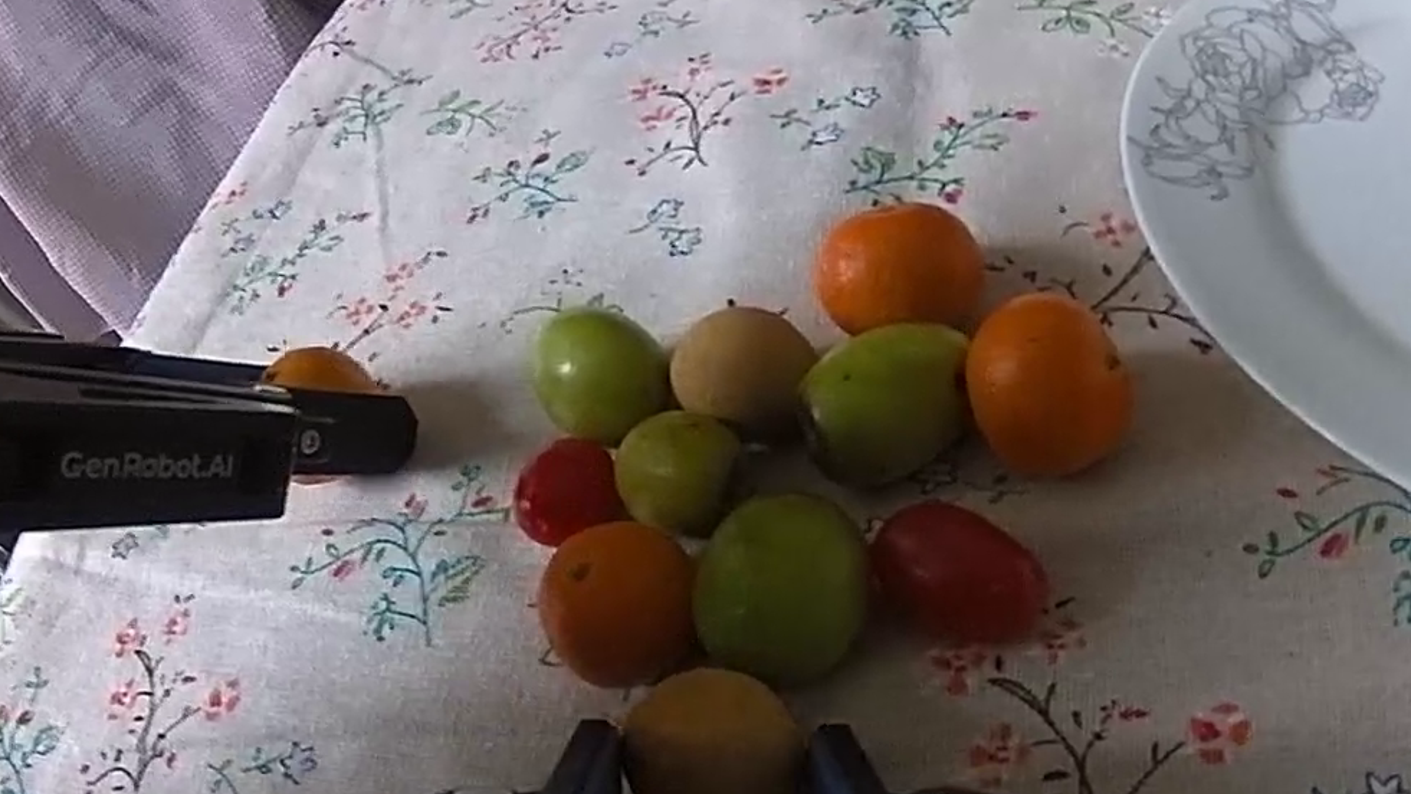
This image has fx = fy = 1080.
Once the image is turned upside down by a half-turn rotation, is the orange seen at (1046, 370) on the right or left of the kiwi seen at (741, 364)? left
In the image, which direction should the orange seen at (1046, 370) be nudged to increase its distance from the kiwi, left or right? right
Which of the dark red tomato seen at (950, 571) or the kiwi would a wiper moving downward from the image's top border reach sooner? the kiwi
If y increases upward from the bottom of the image, is the y of the kiwi minus the y of the dark red tomato seen at (950, 571) positive or negative? positive
